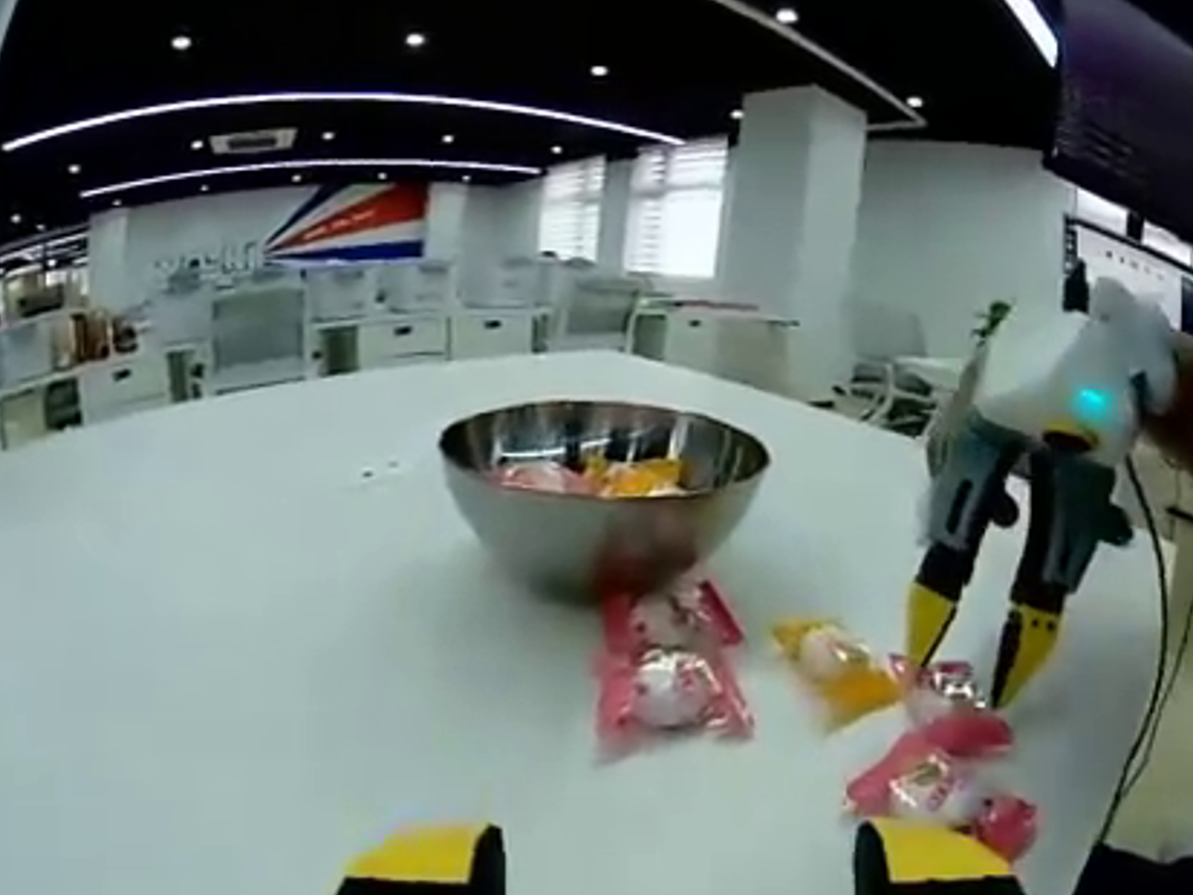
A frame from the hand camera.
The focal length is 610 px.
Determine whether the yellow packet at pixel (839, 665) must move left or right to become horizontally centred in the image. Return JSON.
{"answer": "left"}
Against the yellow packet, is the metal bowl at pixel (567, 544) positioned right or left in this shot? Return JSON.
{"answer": "left"}
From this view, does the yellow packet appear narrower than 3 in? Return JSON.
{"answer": true}
